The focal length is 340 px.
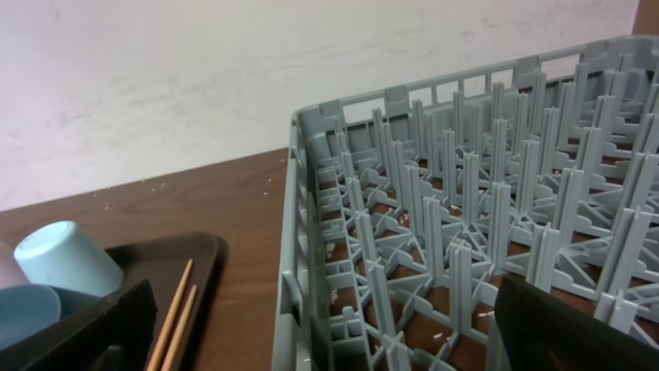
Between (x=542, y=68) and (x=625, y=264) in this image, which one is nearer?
(x=625, y=264)

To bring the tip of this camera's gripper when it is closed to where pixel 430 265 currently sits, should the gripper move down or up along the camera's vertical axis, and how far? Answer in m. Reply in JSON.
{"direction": "down", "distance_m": 0.033}

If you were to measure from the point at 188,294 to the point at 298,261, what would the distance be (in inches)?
7.11

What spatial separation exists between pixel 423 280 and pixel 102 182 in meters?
0.626

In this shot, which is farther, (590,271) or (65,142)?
(65,142)

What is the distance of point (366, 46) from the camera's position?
0.535 m

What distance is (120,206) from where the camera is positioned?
558 mm

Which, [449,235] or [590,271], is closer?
[590,271]

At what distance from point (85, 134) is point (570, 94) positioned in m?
0.744

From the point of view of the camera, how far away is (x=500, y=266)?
28.0 centimetres

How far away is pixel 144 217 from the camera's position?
1.655 feet

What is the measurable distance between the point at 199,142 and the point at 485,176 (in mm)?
471

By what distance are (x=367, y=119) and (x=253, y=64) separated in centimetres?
20.6

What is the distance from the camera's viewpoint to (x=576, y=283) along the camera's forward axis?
9.89 inches

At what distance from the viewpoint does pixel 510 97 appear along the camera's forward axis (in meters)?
0.436

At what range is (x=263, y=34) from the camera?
52.1 centimetres

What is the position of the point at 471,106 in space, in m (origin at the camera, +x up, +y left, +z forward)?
(0.105, -0.196, 0.451)

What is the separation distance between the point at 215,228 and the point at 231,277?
10.7 centimetres

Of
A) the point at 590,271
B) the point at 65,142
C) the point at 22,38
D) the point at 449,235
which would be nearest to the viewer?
the point at 590,271

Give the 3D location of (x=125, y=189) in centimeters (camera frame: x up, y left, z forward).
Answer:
(-0.9, 37.1, 61.2)

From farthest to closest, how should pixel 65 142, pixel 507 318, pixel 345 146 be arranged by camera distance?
pixel 65 142 → pixel 345 146 → pixel 507 318

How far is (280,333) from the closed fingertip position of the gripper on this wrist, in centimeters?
7.4

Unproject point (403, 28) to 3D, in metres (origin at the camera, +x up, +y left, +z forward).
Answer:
(0.246, -0.121, 0.525)

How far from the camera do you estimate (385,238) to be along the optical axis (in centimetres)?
31.9

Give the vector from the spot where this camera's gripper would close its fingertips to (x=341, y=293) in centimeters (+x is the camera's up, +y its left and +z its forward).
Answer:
(-6.1, -1.3, 19.8)

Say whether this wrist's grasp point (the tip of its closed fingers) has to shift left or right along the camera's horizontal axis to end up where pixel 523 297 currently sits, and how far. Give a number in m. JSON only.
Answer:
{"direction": "right", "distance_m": 0.047}

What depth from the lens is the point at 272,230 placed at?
0.409 metres
